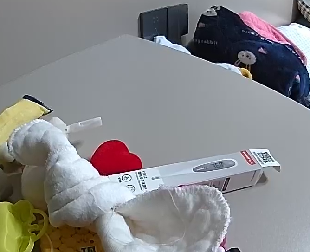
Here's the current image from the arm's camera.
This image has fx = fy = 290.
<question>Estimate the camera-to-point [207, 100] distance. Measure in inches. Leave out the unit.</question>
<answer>15.3</answer>
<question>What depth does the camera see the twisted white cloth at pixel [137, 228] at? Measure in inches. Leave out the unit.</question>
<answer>6.5</answer>
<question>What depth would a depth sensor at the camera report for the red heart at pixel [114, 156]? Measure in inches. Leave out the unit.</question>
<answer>10.2</answer>
